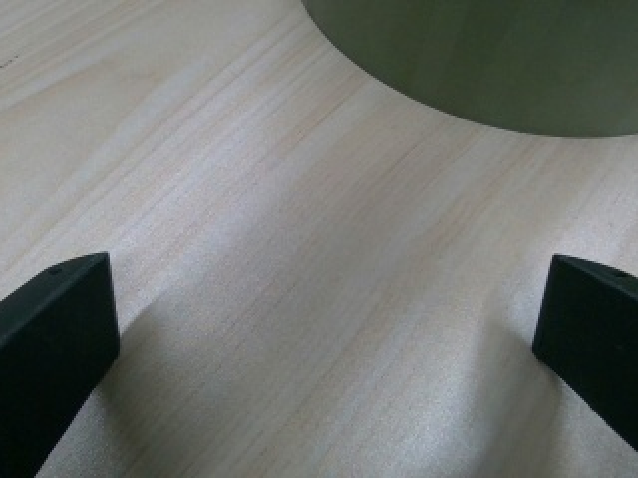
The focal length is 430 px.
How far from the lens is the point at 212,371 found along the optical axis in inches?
3.66

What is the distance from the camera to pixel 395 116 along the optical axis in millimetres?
129

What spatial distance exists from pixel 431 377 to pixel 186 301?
0.058m

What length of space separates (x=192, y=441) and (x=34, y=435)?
35mm

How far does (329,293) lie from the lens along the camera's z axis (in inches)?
4.06

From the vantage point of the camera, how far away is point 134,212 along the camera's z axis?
0.109m

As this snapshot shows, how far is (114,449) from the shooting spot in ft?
0.277

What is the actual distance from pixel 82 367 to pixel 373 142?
9.2 centimetres

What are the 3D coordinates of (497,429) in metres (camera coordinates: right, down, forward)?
(0.037, 0.040, 0.092)

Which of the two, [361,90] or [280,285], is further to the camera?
[361,90]

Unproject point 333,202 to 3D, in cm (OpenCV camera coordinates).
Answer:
(0.4, -1.0, 11.4)

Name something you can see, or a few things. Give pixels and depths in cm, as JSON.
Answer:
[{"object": "bin", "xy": [525, 60], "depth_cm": 10.8}]

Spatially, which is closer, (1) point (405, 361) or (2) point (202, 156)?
(1) point (405, 361)

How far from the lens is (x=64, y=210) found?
108 mm

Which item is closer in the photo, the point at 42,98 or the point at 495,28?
the point at 495,28

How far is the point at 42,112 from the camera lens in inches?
4.79

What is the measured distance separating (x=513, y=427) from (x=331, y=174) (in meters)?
0.072

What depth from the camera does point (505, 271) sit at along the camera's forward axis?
10.9 cm
